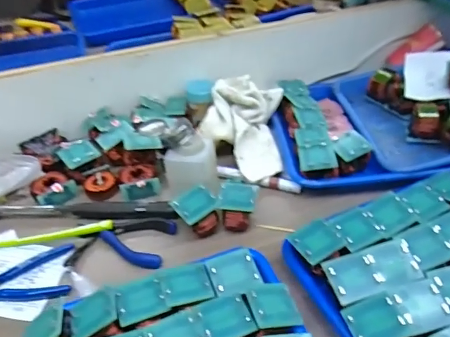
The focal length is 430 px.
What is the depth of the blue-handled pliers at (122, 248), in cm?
51.4
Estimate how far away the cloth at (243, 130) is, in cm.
62.6
